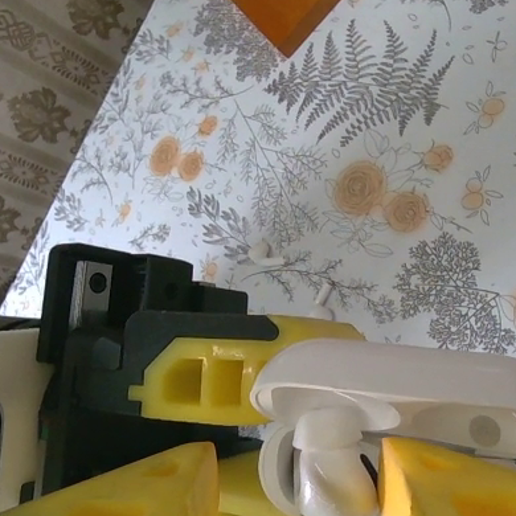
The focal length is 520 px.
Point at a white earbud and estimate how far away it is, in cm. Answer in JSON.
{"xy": [334, 486], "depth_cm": 9.7}
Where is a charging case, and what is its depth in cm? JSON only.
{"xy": [492, 408], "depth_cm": 9.1}
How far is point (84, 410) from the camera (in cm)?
13.4
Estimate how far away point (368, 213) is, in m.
0.35
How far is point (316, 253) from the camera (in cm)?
36.8
